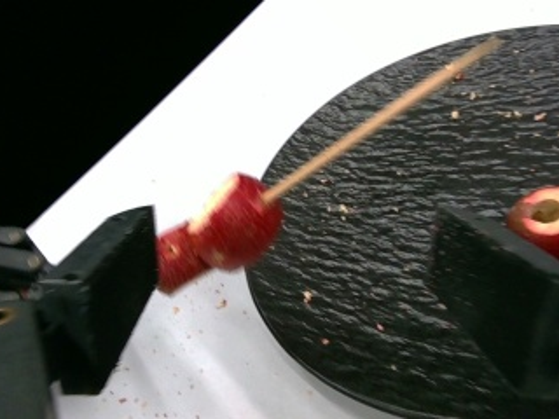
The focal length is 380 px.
viewer distance to the spot at pixel <374, 184> (cm): 20.9
farther from camera (the spot at pixel <351, 213> vs the spot at pixel <130, 110>): spot at pixel <130, 110>
the spot at pixel <231, 299> vs the spot at pixel <469, 199> depth delta (cm): 4.8
the spot at pixel <493, 123> distance from lens (cm): 19.3
